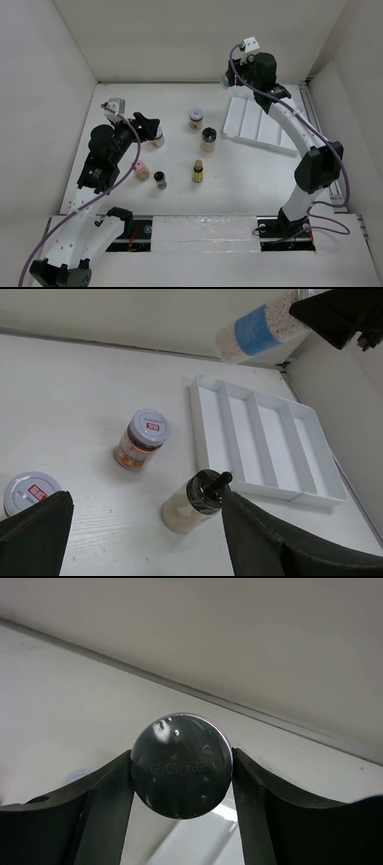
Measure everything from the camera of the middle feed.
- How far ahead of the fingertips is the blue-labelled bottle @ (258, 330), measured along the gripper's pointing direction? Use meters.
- About 0.310 m along the axis.
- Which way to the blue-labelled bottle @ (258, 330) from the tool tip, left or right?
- Right, no doubt.
